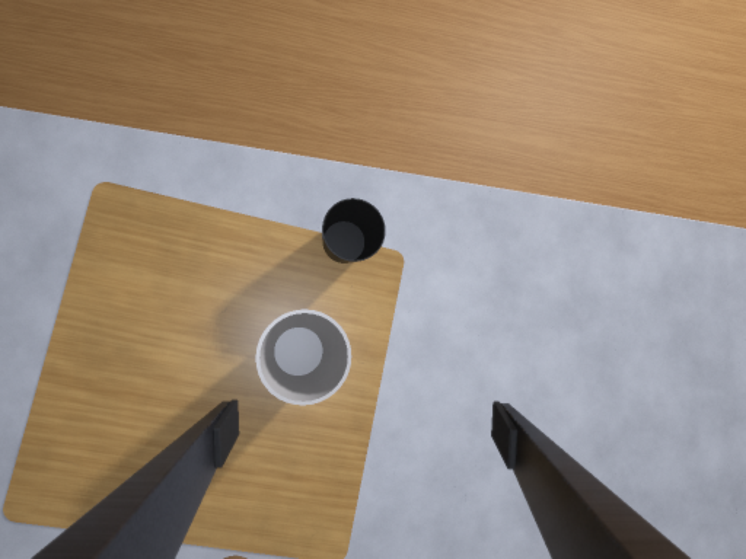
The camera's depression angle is 78 deg.
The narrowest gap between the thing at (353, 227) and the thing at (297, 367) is 5.7cm.
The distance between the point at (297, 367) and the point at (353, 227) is 15.4cm.
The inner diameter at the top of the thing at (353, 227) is 5.6cm.
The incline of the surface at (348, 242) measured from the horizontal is 0 deg.
